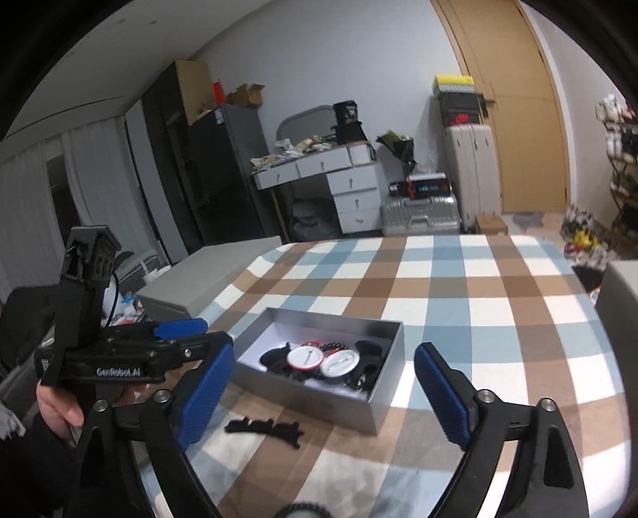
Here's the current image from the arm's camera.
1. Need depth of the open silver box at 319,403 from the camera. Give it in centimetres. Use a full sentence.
In camera coordinates, the open silver box at 319,403 has a depth of 19.4 centimetres.
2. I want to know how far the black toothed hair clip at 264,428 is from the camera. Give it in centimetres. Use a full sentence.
The distance from the camera to the black toothed hair clip at 264,428 is 21.1 centimetres.
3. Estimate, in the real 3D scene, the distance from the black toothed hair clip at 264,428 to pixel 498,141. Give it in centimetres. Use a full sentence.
The black toothed hair clip at 264,428 and pixel 498,141 are 223.2 centimetres apart.
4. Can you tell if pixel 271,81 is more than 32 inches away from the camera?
yes
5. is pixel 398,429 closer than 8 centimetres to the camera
no
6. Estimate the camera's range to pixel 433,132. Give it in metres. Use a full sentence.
Looking through the camera, pixel 433,132 is about 1.572 metres away.
